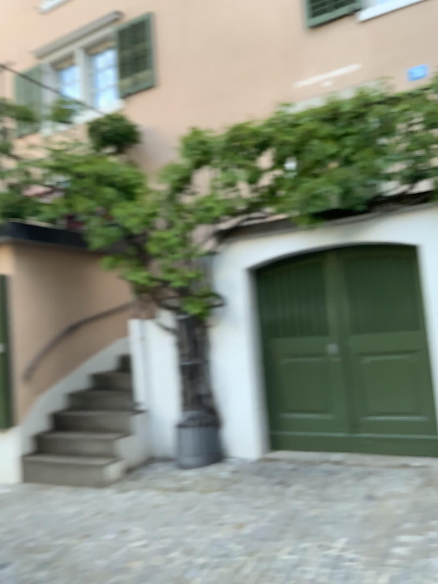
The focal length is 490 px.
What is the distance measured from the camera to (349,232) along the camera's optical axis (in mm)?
4391

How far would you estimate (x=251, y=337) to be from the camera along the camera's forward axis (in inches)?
192

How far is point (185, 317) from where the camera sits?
4.96 m

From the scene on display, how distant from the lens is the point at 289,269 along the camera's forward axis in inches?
190

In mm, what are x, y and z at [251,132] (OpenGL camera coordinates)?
(314, 1461, -4703)

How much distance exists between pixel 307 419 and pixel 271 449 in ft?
1.57

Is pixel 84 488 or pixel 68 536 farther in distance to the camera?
pixel 84 488

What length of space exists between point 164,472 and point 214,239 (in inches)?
90.6

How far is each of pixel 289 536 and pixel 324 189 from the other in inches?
107

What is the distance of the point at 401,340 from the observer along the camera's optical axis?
14.1 ft

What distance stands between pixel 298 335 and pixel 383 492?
1.64 m

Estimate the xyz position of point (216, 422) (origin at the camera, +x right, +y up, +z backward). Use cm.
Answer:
(-1, -136, -493)

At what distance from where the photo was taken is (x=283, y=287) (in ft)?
16.0

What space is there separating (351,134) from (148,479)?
360cm

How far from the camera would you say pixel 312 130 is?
4469 mm

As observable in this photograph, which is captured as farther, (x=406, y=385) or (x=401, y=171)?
(x=406, y=385)

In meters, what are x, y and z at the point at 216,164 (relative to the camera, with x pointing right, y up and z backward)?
(-0.01, 1.18, -4.80)

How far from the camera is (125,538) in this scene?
11.2 ft

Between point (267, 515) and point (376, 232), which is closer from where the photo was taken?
point (267, 515)

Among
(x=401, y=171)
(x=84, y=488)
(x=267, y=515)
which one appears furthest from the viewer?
(x=84, y=488)

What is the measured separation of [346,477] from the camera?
3.92m

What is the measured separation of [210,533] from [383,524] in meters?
1.12

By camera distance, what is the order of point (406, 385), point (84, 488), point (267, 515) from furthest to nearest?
1. point (84, 488)
2. point (406, 385)
3. point (267, 515)
